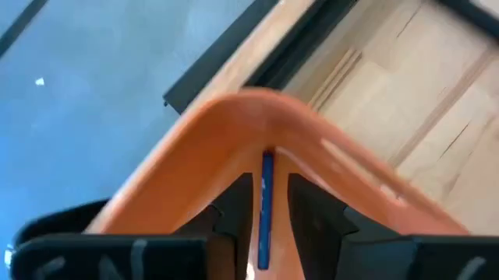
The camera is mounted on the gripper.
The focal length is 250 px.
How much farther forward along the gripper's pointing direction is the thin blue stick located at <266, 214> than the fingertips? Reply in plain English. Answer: The thin blue stick located at <266, 214>: 1.9 in.
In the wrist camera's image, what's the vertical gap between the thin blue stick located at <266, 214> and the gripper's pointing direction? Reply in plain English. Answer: It's 2.0 in down.
